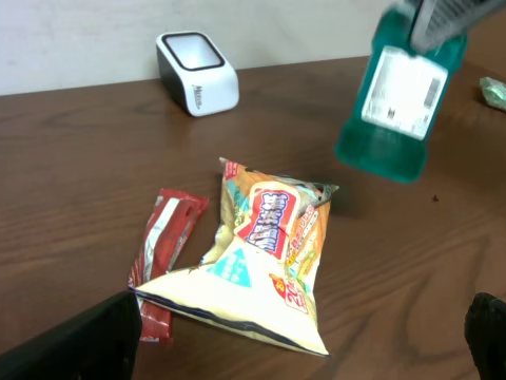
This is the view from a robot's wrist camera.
With 5 cm more along my pointing direction, would I still be short of the packet at (246, 291)?
[a] No [b] Yes

[b]

How far must I translate sideways so my jaws align with the packet at (246, 291)?
[a] left by 3.6 cm [b] right by 3.6 cm

[a]

From the wrist camera, does the bottle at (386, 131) show up left or right of the gripper?
[a] left [b] right

[b]

